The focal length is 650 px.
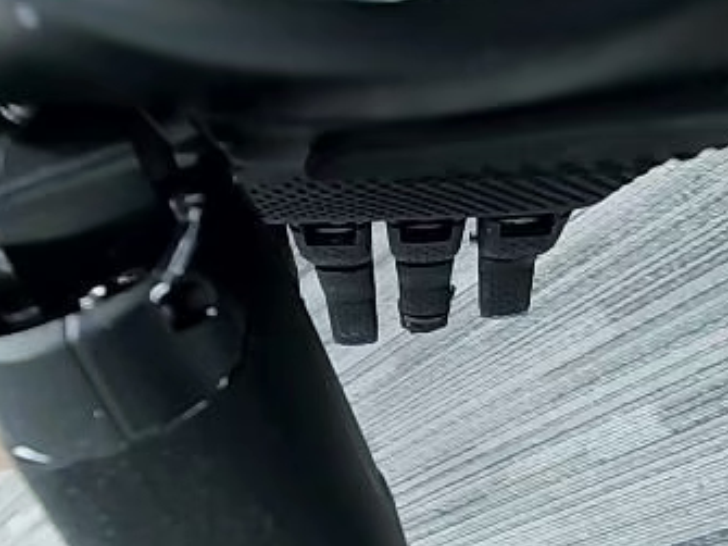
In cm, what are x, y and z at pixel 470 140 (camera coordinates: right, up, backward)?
(1.0, 1.3, -6.7)

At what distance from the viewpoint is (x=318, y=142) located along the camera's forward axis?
0.217 feet

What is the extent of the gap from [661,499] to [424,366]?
283 mm

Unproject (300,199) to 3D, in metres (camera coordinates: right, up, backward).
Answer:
(-0.007, 0.008, -0.080)

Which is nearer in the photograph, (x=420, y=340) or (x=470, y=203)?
(x=470, y=203)

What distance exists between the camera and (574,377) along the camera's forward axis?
646 millimetres

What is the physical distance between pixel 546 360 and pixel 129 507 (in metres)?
0.64

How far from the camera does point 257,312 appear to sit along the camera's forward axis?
65 millimetres

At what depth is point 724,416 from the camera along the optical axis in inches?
22.20

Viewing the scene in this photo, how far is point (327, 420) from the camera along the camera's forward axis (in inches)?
2.76

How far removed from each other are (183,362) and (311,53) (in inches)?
1.11

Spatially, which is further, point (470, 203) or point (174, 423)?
point (470, 203)

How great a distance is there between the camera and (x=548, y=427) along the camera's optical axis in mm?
655

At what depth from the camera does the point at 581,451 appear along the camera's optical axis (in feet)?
2.07

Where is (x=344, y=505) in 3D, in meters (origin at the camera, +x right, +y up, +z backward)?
(-0.002, -0.025, -0.069)

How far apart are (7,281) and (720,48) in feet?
0.22

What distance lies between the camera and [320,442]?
6.8 cm

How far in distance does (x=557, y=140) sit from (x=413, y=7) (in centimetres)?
2.3

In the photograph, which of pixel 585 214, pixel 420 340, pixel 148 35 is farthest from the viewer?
pixel 420 340

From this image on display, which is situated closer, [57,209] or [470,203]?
[57,209]

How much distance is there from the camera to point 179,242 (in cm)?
6.2

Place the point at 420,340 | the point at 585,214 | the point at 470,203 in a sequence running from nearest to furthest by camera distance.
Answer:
the point at 470,203 < the point at 585,214 < the point at 420,340

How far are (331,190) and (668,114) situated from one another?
3.5cm
